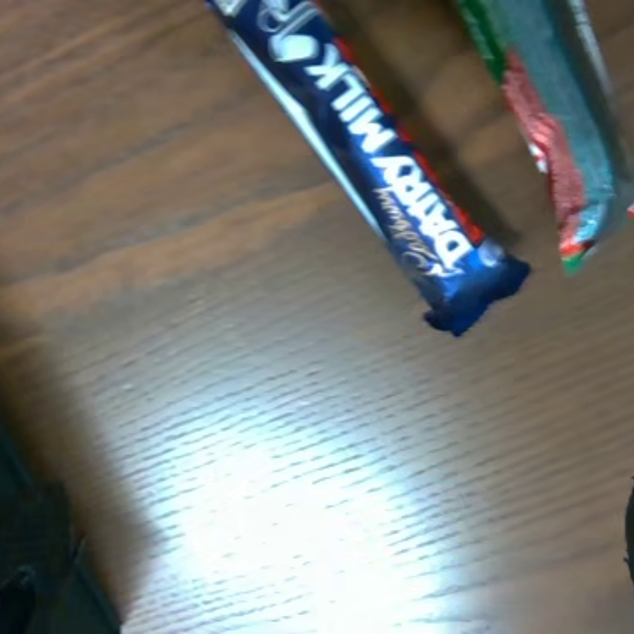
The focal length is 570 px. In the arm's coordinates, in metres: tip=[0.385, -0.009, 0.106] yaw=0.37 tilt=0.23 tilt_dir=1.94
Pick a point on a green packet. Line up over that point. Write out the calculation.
Green packet: at (530, 34)
Spot straight below the gripper: (341, 346)
Gap right in the image ≈ 0.054 m
Gap up in the image ≈ 0.099 m
Image right, in the arm's axes = (cos(yaw), sin(yaw)) = (cos(0.37), sin(0.37)) = (0.932, 0.362)
Image up, in the arm's axes = (-sin(yaw), cos(yaw)) = (-0.362, 0.932)
Move = gap right * image right + gap up * image up = 0.054 * (0.932, 0.362) + 0.099 * (-0.362, 0.932) = (0.014, 0.112) m
New position = tip + move = (0.385, -0.009) + (0.014, 0.112) = (0.399, 0.103) m
Length of the move = sqrt(0.014^2 + 0.112^2) = 0.113 m
Lined up before moving (within 0.02 m)? 0.113 >= 0.02, so no
